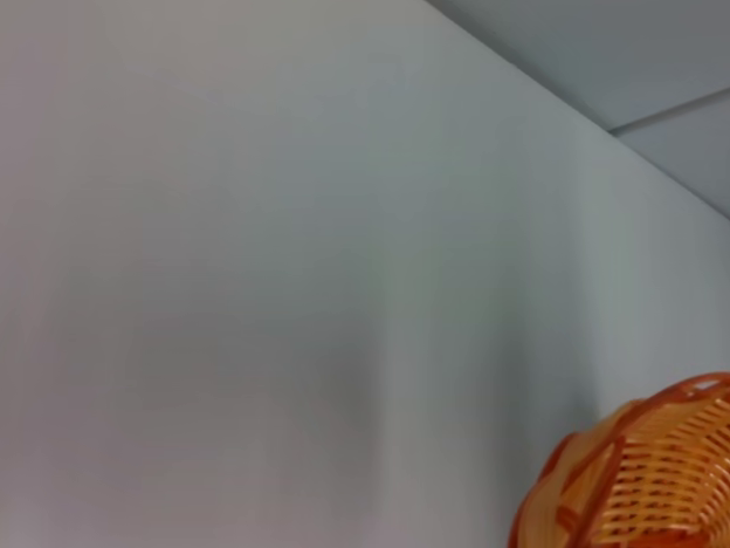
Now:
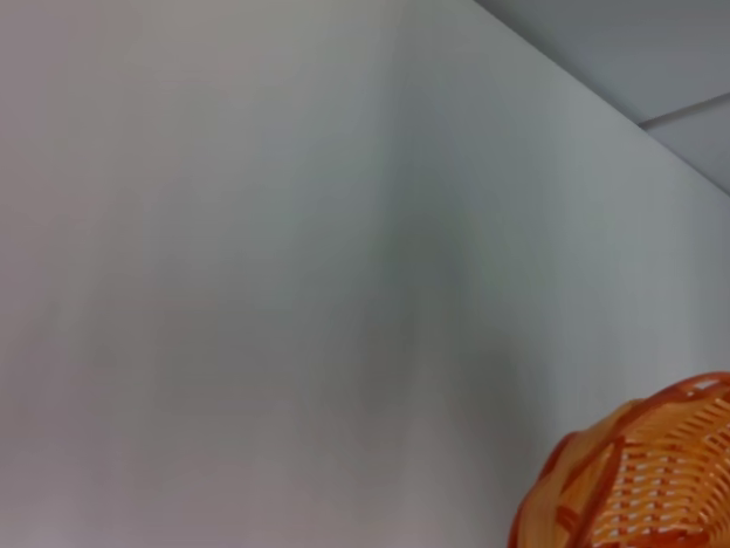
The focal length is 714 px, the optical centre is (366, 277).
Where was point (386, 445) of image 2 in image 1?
[364, 459]
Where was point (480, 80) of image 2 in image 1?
[452, 92]
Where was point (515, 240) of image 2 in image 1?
[490, 250]
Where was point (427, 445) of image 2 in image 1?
[405, 457]
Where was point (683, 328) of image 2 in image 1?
[659, 332]
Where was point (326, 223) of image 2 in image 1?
[300, 239]
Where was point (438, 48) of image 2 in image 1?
[409, 62]
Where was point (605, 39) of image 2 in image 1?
[575, 49]
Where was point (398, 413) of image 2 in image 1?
[375, 427]
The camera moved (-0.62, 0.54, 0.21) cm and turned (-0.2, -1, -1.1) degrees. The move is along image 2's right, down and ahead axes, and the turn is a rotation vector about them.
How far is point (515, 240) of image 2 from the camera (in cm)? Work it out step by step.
Same point in image 1: (490, 250)
Lens distortion: small
Corrected for the turn = (490, 250) rotated by (0.2, 1, 1.1) degrees = (503, 250)
Disparity in x = 503 - 515 = -12 px
Pixels from centre = 503 - 366 = 137 px
Depth = (focal length * move right - pixels from centre * move ahead) / disparity = (714 * (-0.62) - 137 * 0.21) / (-12) = (-442.68 - 28.77) / (-12) = -471.45 / (-12) = 39.3 cm
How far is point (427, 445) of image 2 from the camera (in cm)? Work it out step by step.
Same point in image 1: (405, 457)
Lens distortion: small
Corrected for the turn = (405, 457) rotated by (0.2, 1, 1.1) degrees = (414, 455)
Disparity in x = 414 - 427 = -13 px
Pixels from centre = 414 - 366 = 48 px
Depth = (focal length * move right - pixels from centre * move ahead) / disparity = (714 * (-0.62) - 48 * 0.21) / (-13) = (-442.68 - 10.08) / (-13) = -452.76 / (-13) = 34.8 cm
